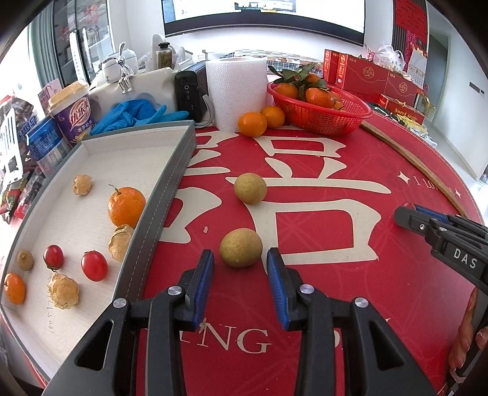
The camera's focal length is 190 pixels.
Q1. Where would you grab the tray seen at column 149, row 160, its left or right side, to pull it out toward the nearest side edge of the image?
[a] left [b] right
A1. [a] left

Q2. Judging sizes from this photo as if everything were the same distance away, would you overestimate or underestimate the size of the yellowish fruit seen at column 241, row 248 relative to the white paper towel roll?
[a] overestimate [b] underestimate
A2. [a] overestimate

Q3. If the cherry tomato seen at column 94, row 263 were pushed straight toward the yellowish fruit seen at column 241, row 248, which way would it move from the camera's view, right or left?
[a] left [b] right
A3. [b] right

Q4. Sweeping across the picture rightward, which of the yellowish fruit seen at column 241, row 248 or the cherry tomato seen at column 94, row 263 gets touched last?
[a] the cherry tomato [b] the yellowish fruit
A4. [b] the yellowish fruit

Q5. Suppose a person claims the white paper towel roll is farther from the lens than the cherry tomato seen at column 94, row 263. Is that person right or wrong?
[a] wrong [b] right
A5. [b] right

